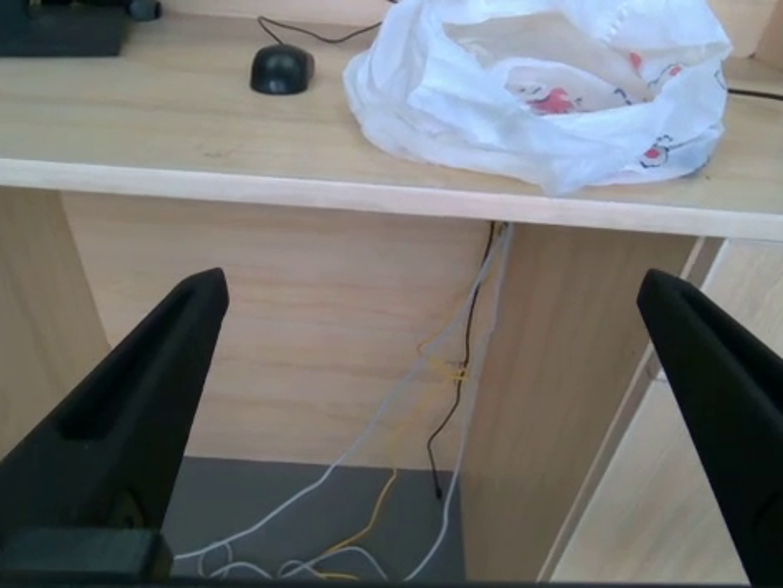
<question>the mouse, width</question>
<answer>54mm</answer>
